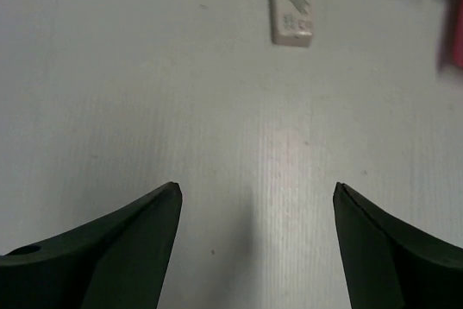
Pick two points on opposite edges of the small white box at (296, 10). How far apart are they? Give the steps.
True size ≈ 3.1 cm
Endpoints: (272, 12), (311, 10)
Apparent size = sqrt((311 - 272)^2 + (12 - 10)^2) = 39 px
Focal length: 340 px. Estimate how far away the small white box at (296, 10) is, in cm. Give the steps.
Depth = focal length * true size / apparent size = 340 * 3.1 / 39 = 27.0 cm
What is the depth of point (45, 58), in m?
0.248
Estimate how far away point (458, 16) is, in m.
0.312
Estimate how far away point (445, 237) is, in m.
0.277
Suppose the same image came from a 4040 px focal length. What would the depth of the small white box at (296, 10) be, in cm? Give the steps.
Depth = focal length * true size / apparent size = 4040 * 3.1 / 39 = 321.1 cm
